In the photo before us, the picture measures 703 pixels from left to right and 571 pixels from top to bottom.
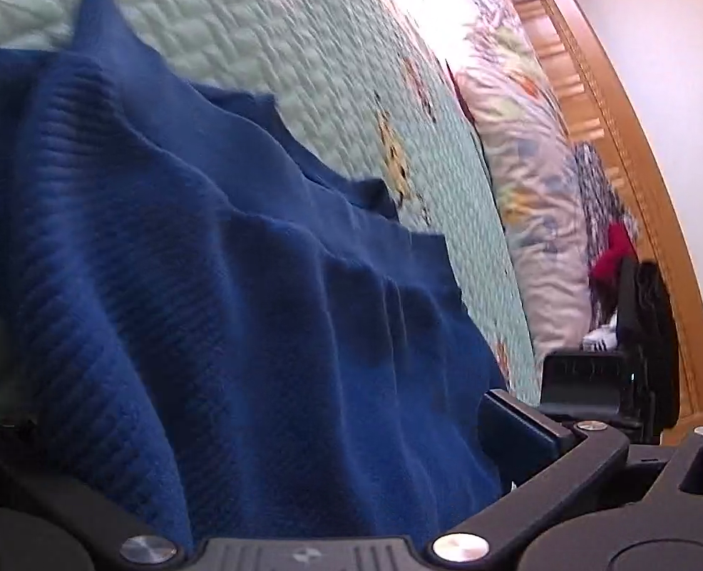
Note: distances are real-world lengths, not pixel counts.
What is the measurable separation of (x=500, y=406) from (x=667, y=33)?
85.21 inches

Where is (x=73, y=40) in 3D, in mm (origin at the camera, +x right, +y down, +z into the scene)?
(-79, -70, 126)

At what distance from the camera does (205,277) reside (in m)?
0.13

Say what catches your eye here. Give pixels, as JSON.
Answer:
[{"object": "blue knitted sweater", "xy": [229, 275]}]

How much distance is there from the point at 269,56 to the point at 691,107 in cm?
192.4

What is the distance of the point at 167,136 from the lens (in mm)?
146

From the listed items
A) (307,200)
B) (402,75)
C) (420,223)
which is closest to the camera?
(307,200)

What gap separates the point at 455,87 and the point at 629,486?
4.167 ft

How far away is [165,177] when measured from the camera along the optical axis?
0.12m

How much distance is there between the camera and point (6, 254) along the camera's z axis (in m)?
0.10

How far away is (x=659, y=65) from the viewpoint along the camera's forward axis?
1.65 metres

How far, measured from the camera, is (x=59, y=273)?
8.9 centimetres

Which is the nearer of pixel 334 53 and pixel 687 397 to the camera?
pixel 334 53

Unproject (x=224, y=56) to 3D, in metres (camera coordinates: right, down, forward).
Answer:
(-0.058, -0.108, 0.229)

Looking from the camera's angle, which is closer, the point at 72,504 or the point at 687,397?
the point at 72,504

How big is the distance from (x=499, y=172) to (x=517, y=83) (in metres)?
0.28

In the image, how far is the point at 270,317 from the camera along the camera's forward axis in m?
0.16

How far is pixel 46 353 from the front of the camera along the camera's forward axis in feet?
0.27
